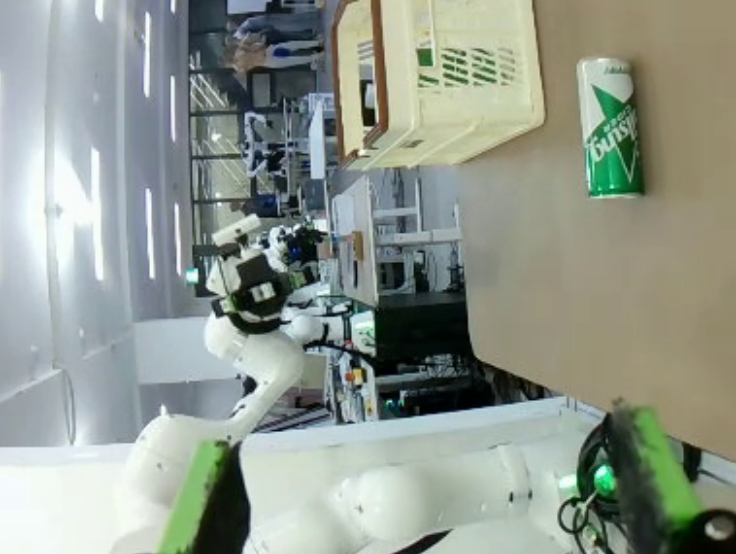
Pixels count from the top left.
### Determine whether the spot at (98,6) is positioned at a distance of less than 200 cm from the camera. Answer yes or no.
no

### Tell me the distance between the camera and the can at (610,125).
~59.6 cm

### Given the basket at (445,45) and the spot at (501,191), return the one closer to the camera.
the basket at (445,45)

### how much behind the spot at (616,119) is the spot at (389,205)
~487.3 cm

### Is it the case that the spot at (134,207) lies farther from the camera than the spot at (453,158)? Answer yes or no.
yes

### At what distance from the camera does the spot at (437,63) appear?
~78.0 cm

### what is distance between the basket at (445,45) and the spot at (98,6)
~442.8 cm

